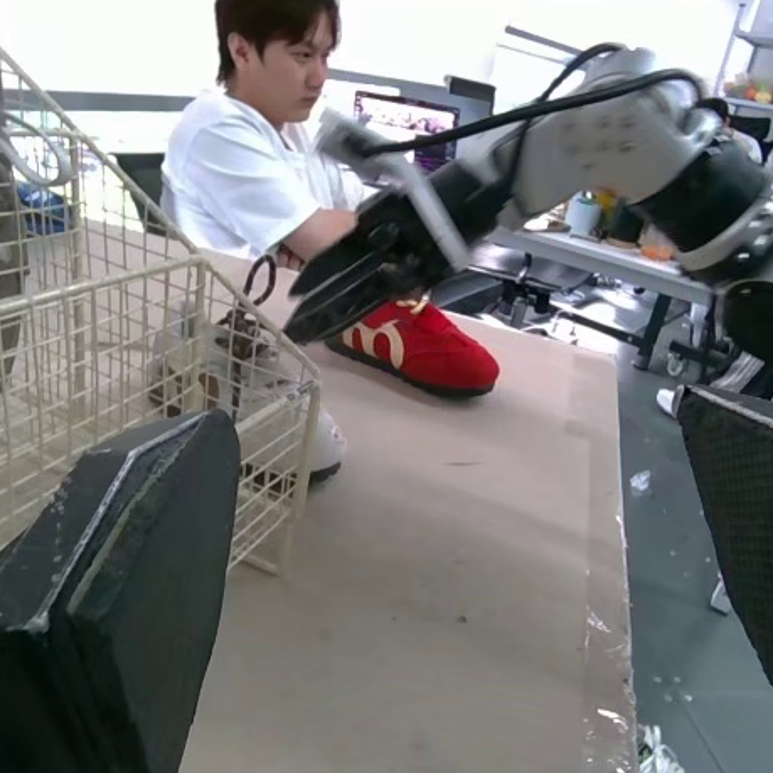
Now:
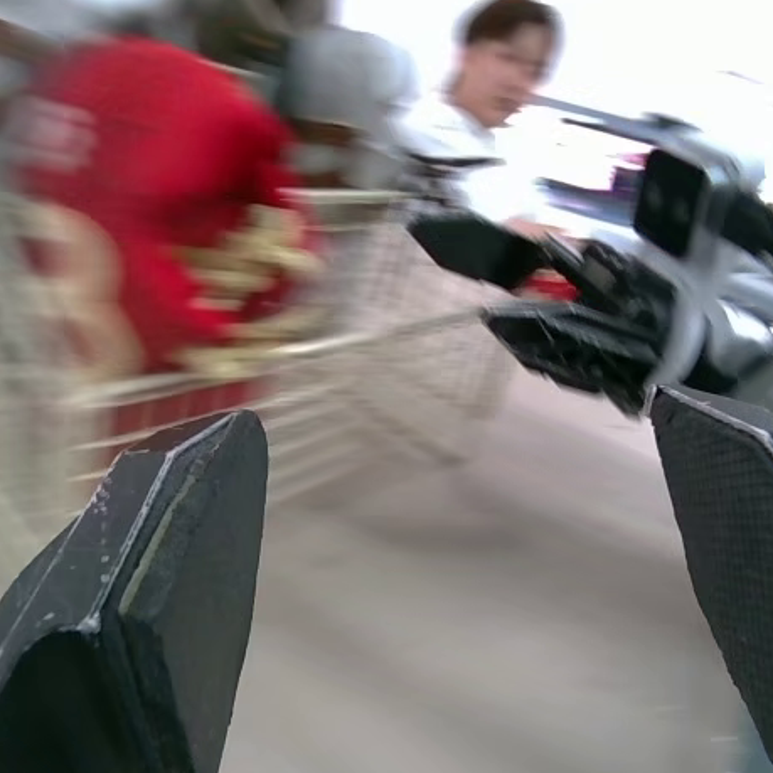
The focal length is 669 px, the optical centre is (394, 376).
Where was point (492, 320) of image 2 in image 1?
moved
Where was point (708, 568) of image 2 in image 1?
on the gripper
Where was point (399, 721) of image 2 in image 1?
out of view
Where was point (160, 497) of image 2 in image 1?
on the gripper
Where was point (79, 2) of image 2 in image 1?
out of view
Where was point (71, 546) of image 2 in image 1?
on the gripper
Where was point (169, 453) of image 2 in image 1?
on the gripper
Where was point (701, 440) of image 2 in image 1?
on the gripper
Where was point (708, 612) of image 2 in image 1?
on the gripper
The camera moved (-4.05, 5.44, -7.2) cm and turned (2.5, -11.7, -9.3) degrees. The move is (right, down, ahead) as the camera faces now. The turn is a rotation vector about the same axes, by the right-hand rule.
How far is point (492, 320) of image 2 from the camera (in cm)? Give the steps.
In image 1: it moved, so can't triangulate
Estimated depth ~ 29.4 cm
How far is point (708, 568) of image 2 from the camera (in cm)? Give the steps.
In image 1: it moves with the camera, so can't triangulate
Estimated depth ~ 8.5 cm
